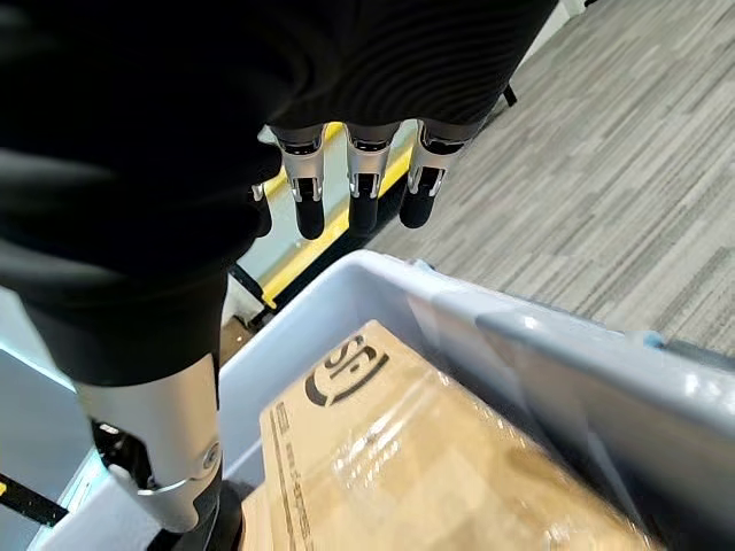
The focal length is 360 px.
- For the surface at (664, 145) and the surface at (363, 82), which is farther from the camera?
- the surface at (664, 145)
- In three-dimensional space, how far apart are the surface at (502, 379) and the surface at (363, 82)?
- ~11.3 cm
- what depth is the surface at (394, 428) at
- ~16.0 cm
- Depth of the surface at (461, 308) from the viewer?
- ~14.0 cm
